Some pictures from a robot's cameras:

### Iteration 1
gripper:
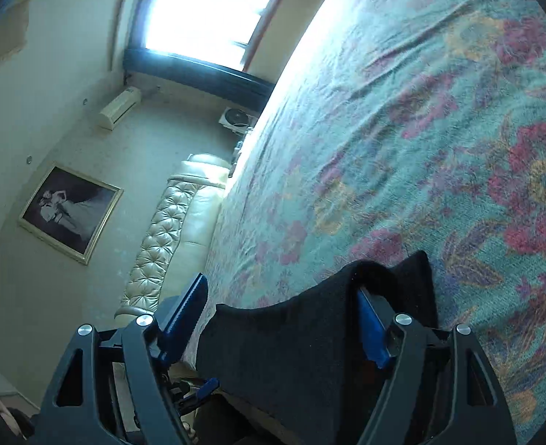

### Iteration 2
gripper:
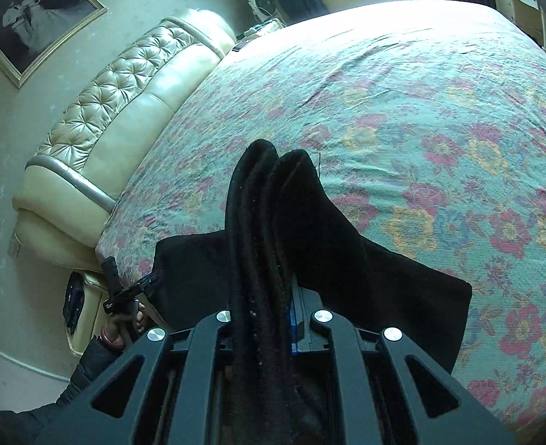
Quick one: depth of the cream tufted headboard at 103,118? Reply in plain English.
From the viewpoint of this photo, the cream tufted headboard at 103,118 is 89.7 centimetres away.
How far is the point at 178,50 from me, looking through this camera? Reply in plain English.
The distance from the camera to the point at 178,50 comes out to 114.2 centimetres.
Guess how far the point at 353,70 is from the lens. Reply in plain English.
In camera coordinates, the point at 353,70 has a depth of 51.8 centimetres.
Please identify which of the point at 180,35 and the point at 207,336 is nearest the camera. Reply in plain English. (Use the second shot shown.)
Between the point at 207,336 and the point at 180,35, the nearer to the camera turns out to be the point at 207,336.
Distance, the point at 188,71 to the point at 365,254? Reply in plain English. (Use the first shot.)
The estimated distance from the point at 365,254 to the point at 188,71 is 349.4 centimetres.
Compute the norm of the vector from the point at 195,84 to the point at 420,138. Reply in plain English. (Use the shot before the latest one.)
The point at 195,84 and the point at 420,138 sit about 350.2 centimetres from each other.
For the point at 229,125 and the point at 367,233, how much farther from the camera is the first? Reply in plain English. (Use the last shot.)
Depth-wise, the point at 229,125 exceeds the point at 367,233 by 38.9 centimetres.
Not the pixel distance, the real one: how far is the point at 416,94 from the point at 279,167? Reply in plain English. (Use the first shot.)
Taking depth into account, the point at 416,94 and the point at 279,167 are 41.0 centimetres apart.
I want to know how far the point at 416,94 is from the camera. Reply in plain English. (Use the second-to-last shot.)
The z-distance from the camera to the point at 416,94 is 15.8 centimetres.
